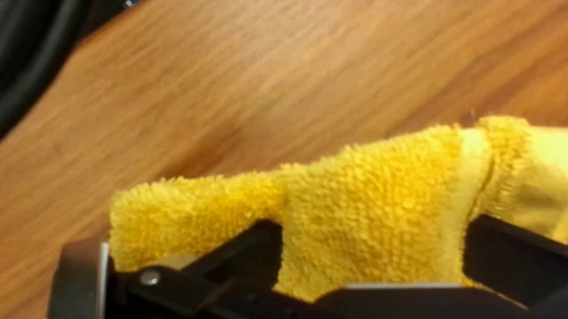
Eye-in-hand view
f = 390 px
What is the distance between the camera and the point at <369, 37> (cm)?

14.9

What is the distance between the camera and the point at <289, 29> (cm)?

14.8

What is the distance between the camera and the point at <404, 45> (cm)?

14.9

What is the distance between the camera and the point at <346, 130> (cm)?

14.8

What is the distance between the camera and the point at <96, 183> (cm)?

14.1

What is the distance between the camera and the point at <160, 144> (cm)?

14.5

